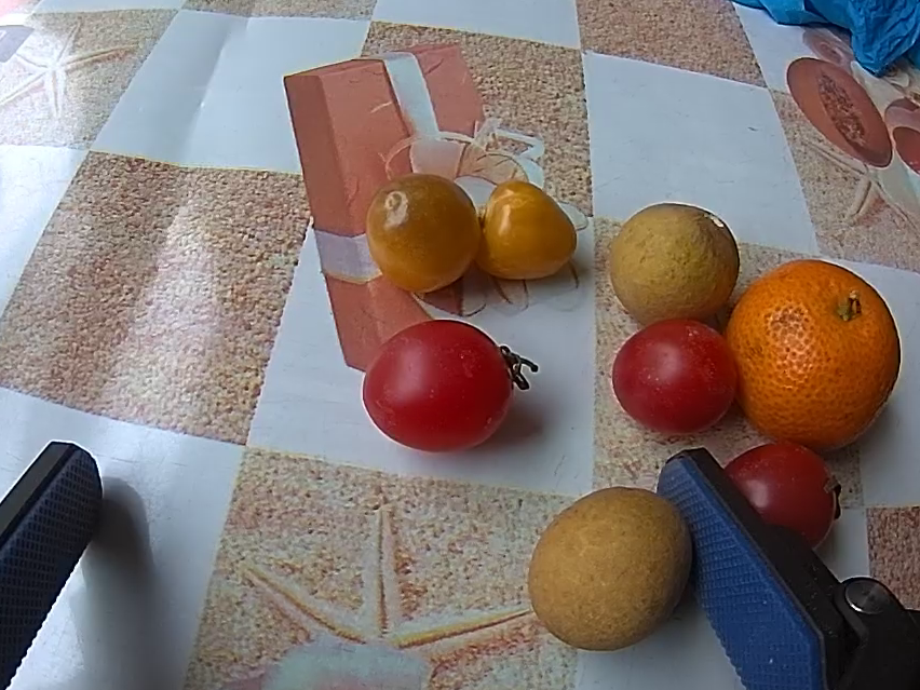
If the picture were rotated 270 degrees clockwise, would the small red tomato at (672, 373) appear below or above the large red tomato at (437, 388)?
above
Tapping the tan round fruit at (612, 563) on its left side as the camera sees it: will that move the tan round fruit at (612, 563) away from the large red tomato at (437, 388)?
yes
